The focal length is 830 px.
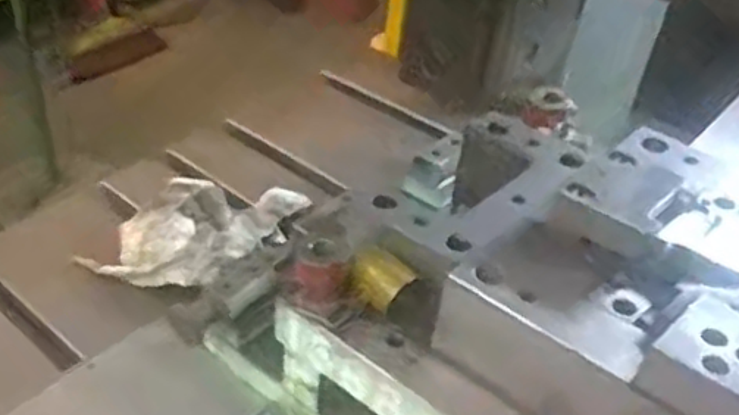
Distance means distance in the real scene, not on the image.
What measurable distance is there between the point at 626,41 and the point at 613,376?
2.351ft

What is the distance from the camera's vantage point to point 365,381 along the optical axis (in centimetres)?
60.2

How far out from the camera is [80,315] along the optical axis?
2.604 ft

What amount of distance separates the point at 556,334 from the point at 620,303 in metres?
0.05

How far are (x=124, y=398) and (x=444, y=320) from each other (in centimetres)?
29.6

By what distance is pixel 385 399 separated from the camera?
1.956 ft

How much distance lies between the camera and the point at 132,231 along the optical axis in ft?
2.77

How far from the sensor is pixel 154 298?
79.4 cm

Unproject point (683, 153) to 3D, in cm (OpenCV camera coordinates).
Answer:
(23.9, -3.7, 71.8)

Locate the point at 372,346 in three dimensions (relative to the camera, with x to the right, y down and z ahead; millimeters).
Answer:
(0, 101, 600)

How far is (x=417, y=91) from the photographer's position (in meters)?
1.19

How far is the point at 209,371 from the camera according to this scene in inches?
28.67

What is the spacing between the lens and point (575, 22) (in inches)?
42.32

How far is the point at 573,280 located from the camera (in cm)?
58.7

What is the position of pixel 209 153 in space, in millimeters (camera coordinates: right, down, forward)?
(-230, -74, 1173)

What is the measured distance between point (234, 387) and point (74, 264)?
0.23 meters

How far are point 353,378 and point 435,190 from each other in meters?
0.31
